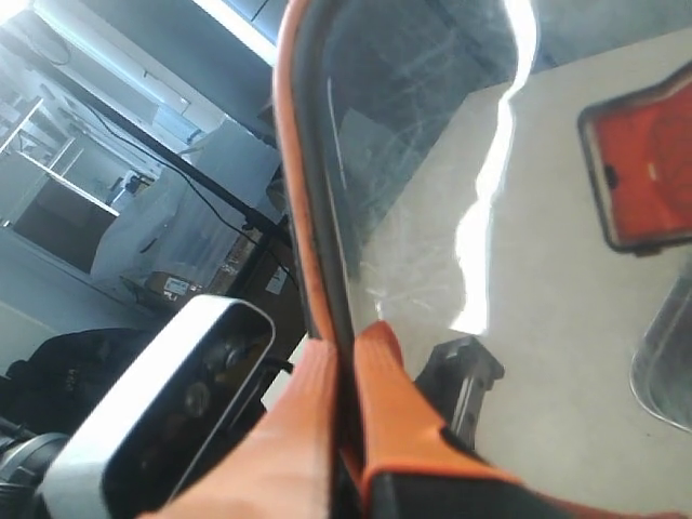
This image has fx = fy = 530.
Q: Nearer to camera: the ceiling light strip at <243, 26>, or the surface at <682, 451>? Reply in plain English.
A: In this photo, of the ceiling light strip at <243, 26> and the surface at <682, 451>, the one closer to the camera is the surface at <682, 451>.
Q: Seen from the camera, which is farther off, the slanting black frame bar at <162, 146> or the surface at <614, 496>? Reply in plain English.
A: For the slanting black frame bar at <162, 146> versus the surface at <614, 496>, the deeper object is the slanting black frame bar at <162, 146>.
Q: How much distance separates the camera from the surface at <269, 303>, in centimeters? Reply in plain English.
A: Relative to the camera, the surface at <269, 303> sits at a depth of 184.0 centimeters.
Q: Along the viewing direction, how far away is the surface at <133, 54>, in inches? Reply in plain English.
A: The surface at <133, 54> lies at roughly 133.1 inches from the camera.
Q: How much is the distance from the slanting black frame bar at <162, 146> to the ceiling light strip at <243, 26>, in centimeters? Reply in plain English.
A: Measured in 3D, the distance from the slanting black frame bar at <162, 146> to the ceiling light strip at <243, 26> is 104.8 centimeters.
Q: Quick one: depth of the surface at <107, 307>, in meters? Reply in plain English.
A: The surface at <107, 307> sits 2.003 meters from the camera.
